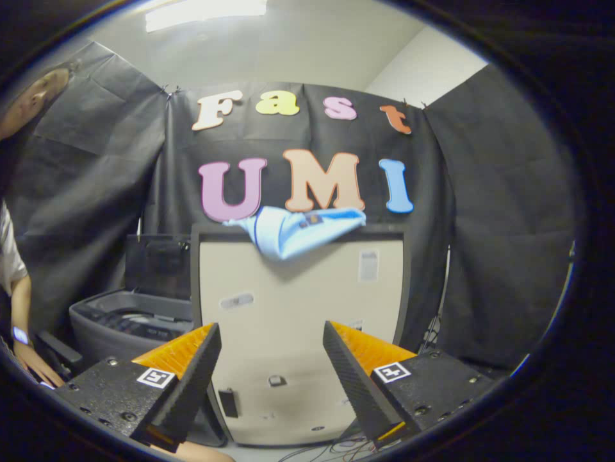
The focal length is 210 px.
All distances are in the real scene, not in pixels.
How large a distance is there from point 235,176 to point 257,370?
0.77 m

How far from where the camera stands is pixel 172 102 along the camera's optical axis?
798 millimetres

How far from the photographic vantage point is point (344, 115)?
2.953 ft

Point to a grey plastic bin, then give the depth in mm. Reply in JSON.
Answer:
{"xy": [127, 324], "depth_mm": 282}

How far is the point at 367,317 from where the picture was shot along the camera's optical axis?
0.32 m

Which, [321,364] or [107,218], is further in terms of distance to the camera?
[107,218]

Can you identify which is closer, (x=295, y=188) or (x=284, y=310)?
(x=284, y=310)

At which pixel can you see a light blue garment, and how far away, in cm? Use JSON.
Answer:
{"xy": [294, 231], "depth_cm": 28.9}

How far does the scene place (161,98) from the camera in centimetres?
73.5

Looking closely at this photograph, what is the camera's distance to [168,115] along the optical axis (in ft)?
2.54

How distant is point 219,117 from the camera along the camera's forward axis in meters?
0.81

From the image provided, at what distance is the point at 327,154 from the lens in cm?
83.5

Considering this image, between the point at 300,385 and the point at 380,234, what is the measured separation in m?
0.34

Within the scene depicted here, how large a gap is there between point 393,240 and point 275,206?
53.9 centimetres

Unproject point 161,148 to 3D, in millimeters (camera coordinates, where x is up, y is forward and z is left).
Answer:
(466, 741, 668)

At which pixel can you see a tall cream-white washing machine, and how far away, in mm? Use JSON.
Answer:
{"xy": [302, 308], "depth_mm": 302}

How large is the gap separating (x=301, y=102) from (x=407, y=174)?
0.65 metres

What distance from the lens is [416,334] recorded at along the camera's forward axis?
0.86 meters

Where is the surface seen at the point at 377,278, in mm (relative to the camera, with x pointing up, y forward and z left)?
(-87, 328, -119)

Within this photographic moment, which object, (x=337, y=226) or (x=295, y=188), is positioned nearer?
(x=337, y=226)
